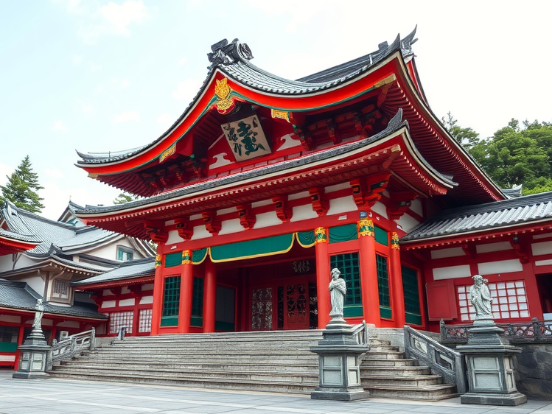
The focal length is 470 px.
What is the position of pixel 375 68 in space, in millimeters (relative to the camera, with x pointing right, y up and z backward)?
(2924, 4113, -14193)

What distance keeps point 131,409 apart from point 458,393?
7828 millimetres

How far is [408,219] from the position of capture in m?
17.7

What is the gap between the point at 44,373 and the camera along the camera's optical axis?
1611 centimetres

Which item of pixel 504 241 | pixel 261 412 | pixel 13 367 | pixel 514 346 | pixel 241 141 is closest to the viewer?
pixel 261 412

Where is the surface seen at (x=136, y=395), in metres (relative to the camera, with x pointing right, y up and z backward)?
(-3.14, -4.24, -10.43)

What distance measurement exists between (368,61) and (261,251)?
865cm

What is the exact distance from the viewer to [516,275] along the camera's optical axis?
51.0 feet

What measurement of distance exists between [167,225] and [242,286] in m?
4.48

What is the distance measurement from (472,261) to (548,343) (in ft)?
14.3

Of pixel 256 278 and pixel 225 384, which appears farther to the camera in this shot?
pixel 256 278

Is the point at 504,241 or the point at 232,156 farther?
the point at 232,156

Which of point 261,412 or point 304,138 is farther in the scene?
point 304,138

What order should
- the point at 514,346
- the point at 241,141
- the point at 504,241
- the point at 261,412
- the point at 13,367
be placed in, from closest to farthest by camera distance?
the point at 261,412
the point at 514,346
the point at 504,241
the point at 241,141
the point at 13,367

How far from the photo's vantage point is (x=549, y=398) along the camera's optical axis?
11.8 metres

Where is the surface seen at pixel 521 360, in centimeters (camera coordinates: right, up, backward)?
(621, -391, -1248)

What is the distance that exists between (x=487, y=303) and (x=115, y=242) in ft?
92.7

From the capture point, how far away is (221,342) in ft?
50.7

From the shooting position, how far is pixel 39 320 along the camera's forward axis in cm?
1810

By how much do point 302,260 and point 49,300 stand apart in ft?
54.6

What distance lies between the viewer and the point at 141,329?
25.1m

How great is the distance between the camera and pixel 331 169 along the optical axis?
46.1 ft

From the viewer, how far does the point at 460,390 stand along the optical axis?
38.0 ft
